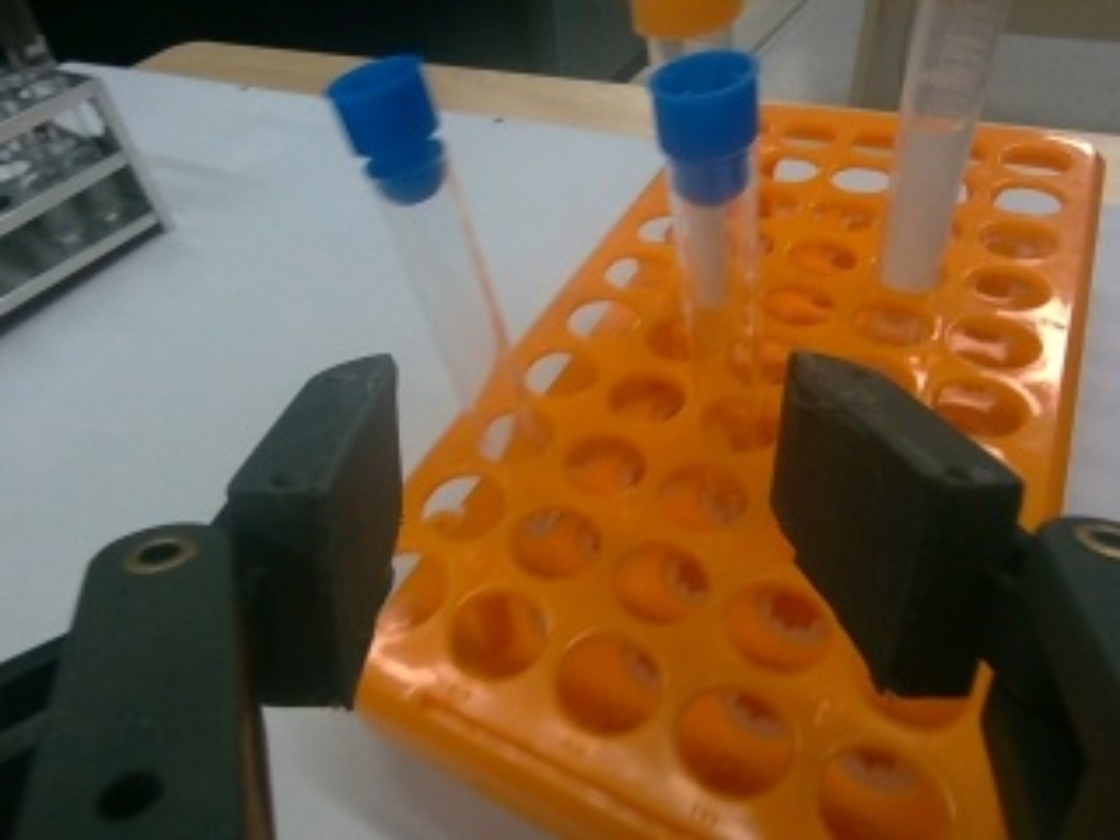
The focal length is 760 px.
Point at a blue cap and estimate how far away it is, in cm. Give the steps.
Position in the image: (379, 96)
Endpoints: (358, 150), (433, 113)
Size in pixels = sqrt((433 - 358)**2 + (150 - 113)**2) = 84 px
Physical size ~ 1.4 cm
Depth = focal length * physical size / size in pixels = 760 * 1.4 / 84 = 12.7 cm
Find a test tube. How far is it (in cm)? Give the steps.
Position in the image: (950, 106)
Endpoints: (901, 132), (969, 149)
Size in pixels = sqrt((969 - 901)**2 + (149 - 132)**2) = 70 px
Physical size ~ 1.5 cm
Depth = focal length * physical size / size in pixels = 760 * 1.5 / 70 = 16.3 cm
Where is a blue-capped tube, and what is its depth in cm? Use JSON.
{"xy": [701, 85], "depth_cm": 11.7}
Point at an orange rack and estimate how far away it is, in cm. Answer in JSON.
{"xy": [614, 666], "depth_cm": 13.3}
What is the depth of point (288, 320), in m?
0.30
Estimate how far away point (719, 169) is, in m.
0.12
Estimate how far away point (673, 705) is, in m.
0.13
